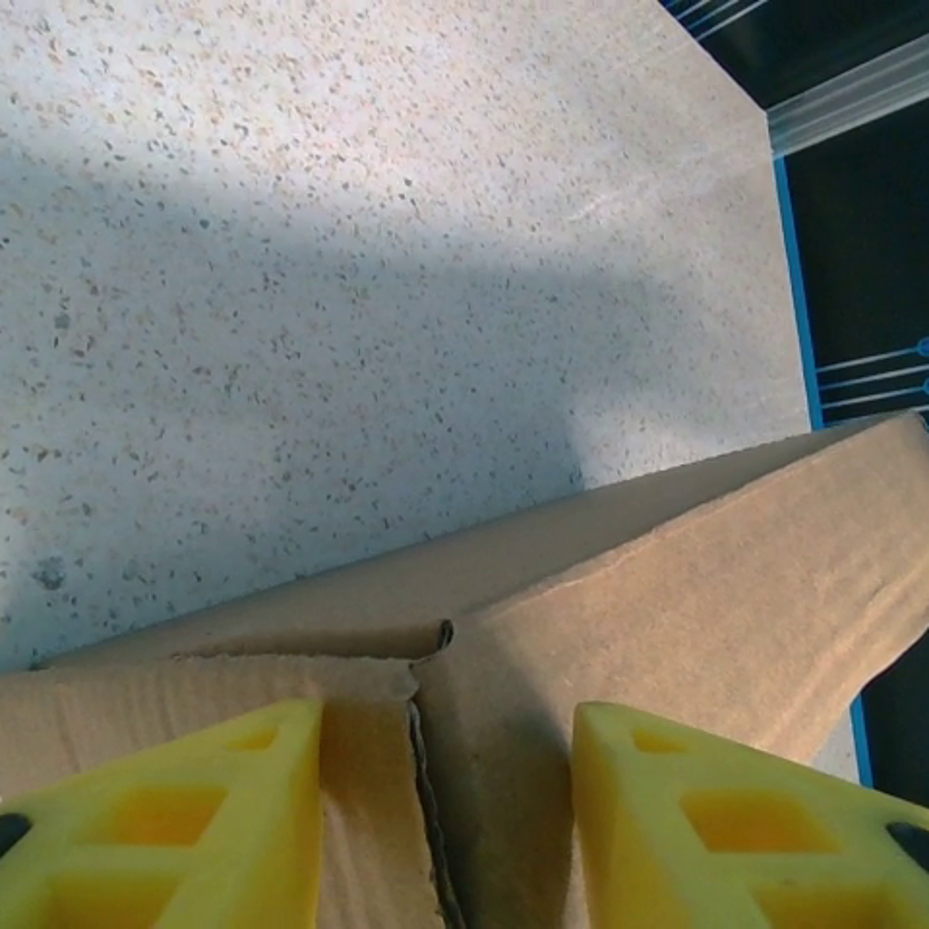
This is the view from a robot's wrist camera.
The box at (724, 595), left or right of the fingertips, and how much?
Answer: right by 5 centimetres
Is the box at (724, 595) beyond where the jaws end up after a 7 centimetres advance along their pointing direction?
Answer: nope
